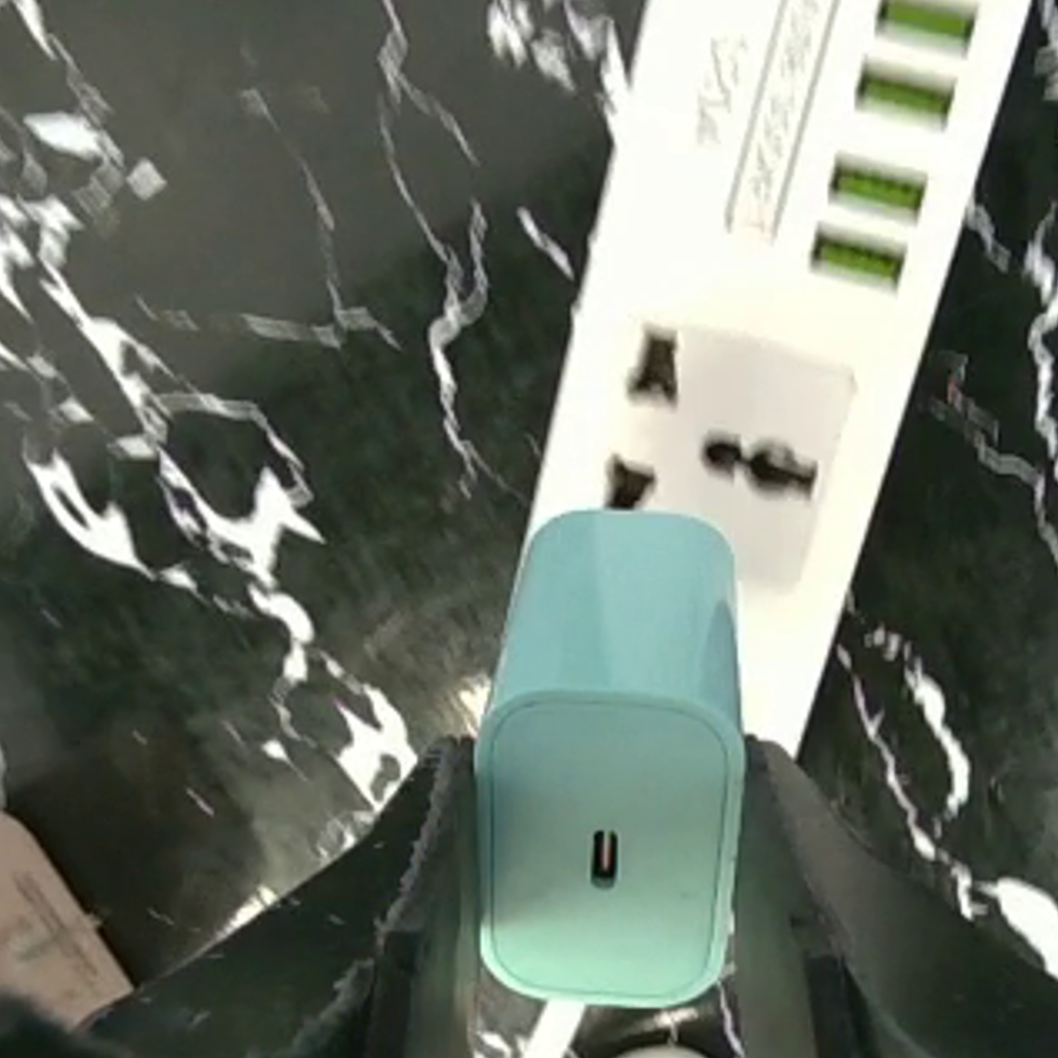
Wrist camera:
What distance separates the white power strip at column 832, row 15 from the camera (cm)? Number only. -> 17.1
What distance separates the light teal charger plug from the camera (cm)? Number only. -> 13.0
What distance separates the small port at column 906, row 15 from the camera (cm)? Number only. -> 16.9
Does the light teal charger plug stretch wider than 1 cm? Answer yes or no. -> Yes
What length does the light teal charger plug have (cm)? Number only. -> 5.6
